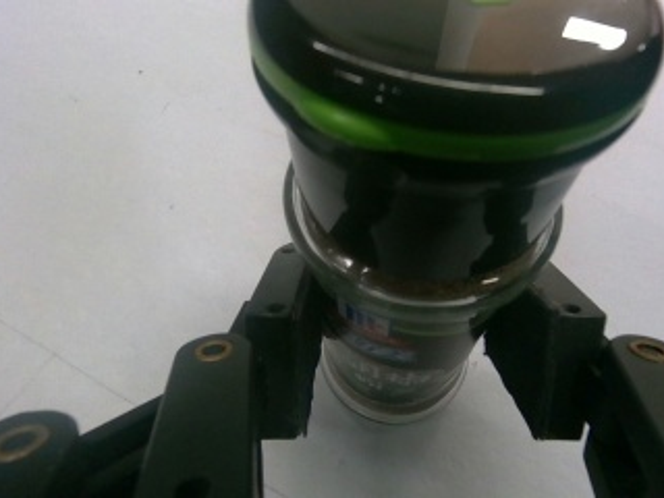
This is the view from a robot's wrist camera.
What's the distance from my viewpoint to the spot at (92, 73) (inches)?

8.5 in

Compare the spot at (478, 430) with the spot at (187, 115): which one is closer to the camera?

The spot at (478, 430)

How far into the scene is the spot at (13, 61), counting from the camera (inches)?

8.8 in

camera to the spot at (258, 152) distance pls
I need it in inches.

7.2 in

